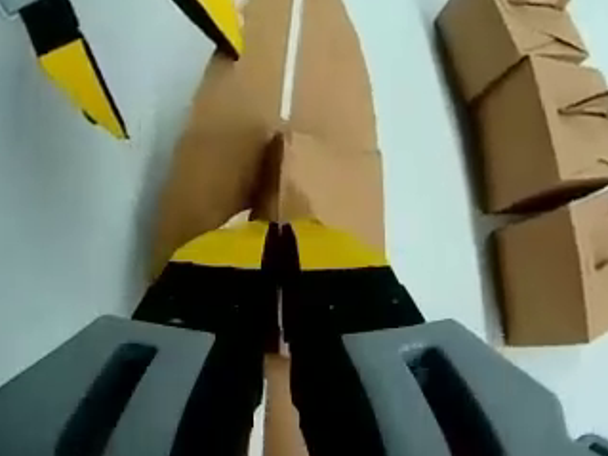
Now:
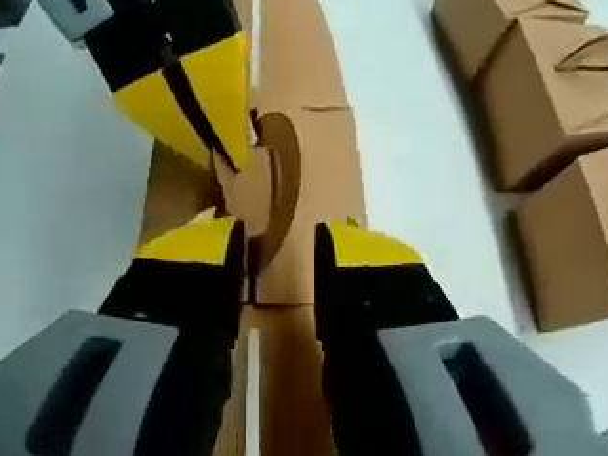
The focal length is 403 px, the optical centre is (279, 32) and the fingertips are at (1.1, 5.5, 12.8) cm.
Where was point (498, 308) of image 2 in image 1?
[471, 319]
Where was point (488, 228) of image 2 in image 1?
[471, 246]
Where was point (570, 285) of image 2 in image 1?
[541, 310]
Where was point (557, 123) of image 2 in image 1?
[555, 166]
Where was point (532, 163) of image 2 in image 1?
[523, 195]
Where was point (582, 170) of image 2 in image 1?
[570, 215]
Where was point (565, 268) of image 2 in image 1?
[538, 294]
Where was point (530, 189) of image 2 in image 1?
[515, 215]
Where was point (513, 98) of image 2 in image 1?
[512, 129]
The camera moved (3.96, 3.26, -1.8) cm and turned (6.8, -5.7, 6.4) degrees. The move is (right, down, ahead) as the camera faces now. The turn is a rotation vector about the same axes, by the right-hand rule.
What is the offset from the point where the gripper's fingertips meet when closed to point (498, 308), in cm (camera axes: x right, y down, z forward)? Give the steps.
In image 1: (471, 319)
Lens distortion: too large to triangulate
Depth: about 18.0 cm
Right of the camera: about 13.8 cm
Down from the camera: about 17.3 cm
From the fingertips = (right, down, depth) - fingertips = (13.8, 17.3, 18.0) - (1.1, 5.5, 12.8) = (12.7, 11.8, 5.2) cm
Would the fingertips close on that exact spot? no
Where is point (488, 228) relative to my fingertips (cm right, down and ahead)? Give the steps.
In image 1: (471, 246)
Lens distortion: too large to triangulate
Depth: about 22.1 cm
Right of the camera: about 14.1 cm
Down from the camera: about 13.2 cm
From the fingertips = (right, down, depth) - fingertips = (14.1, 13.2, 22.1) - (1.1, 5.5, 12.8) = (13.0, 7.7, 9.3) cm
Would the fingertips close on that exact spot? no
